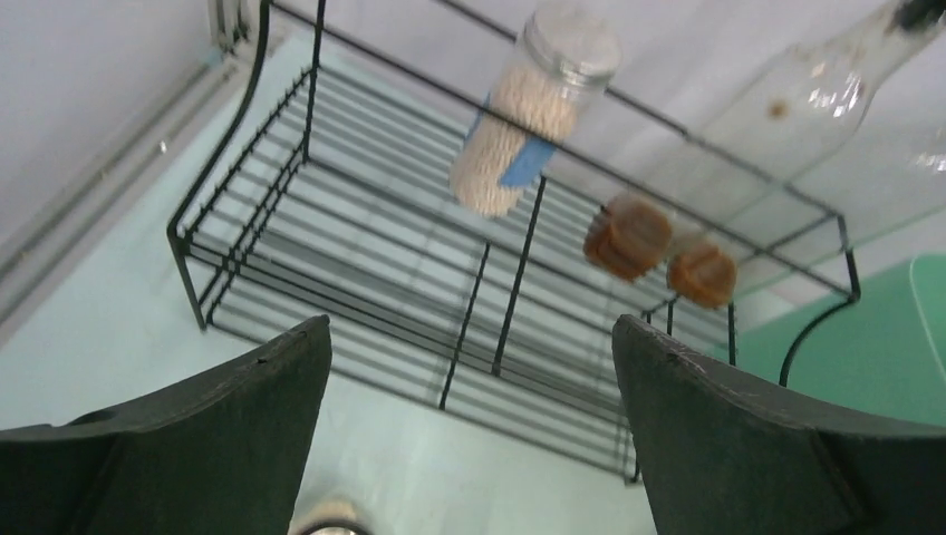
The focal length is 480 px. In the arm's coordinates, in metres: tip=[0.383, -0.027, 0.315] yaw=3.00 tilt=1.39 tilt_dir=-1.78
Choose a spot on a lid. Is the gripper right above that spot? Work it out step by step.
Lid: at (569, 39)
Spot straight below the gripper: (344, 459)
Gap right in the image ~ 0.061 m
Gap up in the image ~ 0.187 m
Image right, in the arm's axes = (cos(yaw), sin(yaw)) = (cos(3.00), sin(3.00)) = (-0.990, 0.141)
Image up, in the arm's axes = (-sin(yaw), cos(yaw)) = (-0.141, -0.990)
Move = gap right * image right + gap up * image up = 0.061 * (-0.990, 0.141) + 0.187 * (-0.141, -0.990) = (-0.087, -0.177) m
New position = tip + move = (0.383, -0.027) + (-0.087, -0.177) = (0.296, -0.204) m
Distance to move = sqrt((-0.087)**2 + (-0.177)**2) = 0.197 m
Lined up (within 0.02 m)? 0.197 >= 0.02, so no
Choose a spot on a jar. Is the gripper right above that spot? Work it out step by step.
Jar: at (560, 69)
Spot straight below the gripper: (344, 459)
Gap right in the image ~ 0.059 m
Gap up in the image ~ 0.171 m
Image right, in the arm's axes = (cos(yaw), sin(yaw)) = (cos(3.00), sin(3.00)) = (-0.990, 0.141)
Image up, in the arm's axes = (-sin(yaw), cos(yaw)) = (-0.141, -0.990)
Move = gap right * image right + gap up * image up = 0.059 * (-0.990, 0.141) + 0.171 * (-0.141, -0.990) = (-0.083, -0.161) m
New position = tip + move = (0.383, -0.027) + (-0.083, -0.161) = (0.300, -0.188) m
Distance to move = sqrt((-0.083)**2 + (-0.161)**2) = 0.181 m
Lined up (within 0.02 m)? 0.181 >= 0.02, so no
